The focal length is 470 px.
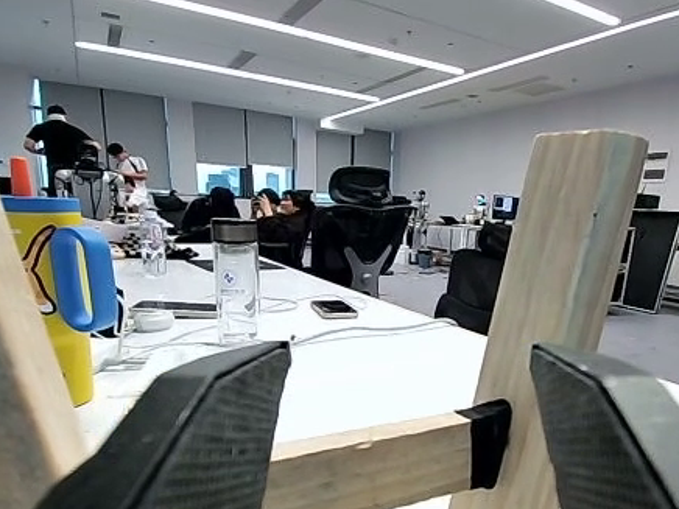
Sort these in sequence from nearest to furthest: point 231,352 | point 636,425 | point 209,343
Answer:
point 636,425
point 231,352
point 209,343

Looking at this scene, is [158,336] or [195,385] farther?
[158,336]

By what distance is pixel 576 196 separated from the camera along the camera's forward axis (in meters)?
0.139

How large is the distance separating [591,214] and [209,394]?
0.117 m

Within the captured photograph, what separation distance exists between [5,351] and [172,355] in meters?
0.606

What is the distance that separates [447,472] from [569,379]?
0.257 feet

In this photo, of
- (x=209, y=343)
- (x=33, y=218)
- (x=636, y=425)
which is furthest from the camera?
(x=209, y=343)

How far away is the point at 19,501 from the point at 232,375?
0.172ft

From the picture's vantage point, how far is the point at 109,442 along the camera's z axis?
0.206 feet

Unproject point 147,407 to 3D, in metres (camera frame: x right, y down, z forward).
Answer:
(-0.027, 0.022, 0.070)

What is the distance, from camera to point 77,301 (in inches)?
19.17

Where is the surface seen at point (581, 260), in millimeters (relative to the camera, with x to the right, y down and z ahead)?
(72, 1, 134)

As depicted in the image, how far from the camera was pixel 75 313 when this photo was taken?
48.5 centimetres

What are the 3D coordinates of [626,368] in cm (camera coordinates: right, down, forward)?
(4.6, 1.8, 6.9)

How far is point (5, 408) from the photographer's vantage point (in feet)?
0.300

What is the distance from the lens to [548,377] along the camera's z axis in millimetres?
82

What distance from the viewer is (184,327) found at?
814 millimetres

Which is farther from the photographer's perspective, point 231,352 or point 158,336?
point 158,336

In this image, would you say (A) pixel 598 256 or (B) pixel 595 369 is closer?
(B) pixel 595 369

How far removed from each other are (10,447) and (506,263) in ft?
0.461

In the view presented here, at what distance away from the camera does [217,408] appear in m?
0.071

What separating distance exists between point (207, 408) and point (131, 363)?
625 mm

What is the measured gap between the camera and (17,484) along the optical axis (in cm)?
9.1
